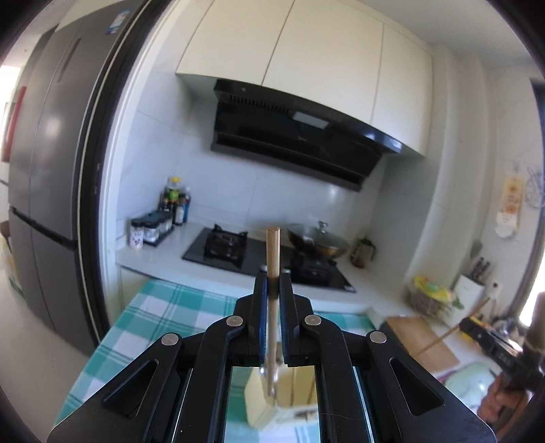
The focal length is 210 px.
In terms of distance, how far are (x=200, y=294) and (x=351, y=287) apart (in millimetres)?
657

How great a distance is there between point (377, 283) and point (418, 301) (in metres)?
0.27

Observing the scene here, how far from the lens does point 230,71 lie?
26.92 inches

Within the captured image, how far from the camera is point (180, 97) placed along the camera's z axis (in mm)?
816

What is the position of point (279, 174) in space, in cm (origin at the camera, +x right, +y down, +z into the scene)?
(5.3, -29.4, 119.7)

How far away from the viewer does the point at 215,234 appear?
0.94 meters

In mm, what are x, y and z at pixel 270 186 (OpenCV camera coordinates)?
(2, -227, 1208)

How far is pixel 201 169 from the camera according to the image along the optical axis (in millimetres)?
1141

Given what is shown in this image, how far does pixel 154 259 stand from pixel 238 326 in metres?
0.74

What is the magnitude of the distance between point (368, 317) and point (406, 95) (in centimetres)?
109.1

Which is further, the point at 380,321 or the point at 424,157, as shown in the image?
the point at 424,157

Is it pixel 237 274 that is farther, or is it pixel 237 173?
pixel 237 173

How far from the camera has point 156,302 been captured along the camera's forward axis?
55.4cm

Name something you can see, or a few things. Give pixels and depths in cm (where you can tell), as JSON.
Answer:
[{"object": "cream utensil holder", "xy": [262, 399]}, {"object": "round wooden handle", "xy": [273, 252]}, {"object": "green-checked tablecloth", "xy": [164, 307], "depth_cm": 54.6}, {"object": "fridge", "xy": [51, 170]}]

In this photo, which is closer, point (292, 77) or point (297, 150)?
point (292, 77)

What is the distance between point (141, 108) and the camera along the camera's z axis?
21.50 inches

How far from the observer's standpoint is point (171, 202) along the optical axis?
1.02 m

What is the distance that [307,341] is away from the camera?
0.238 ft
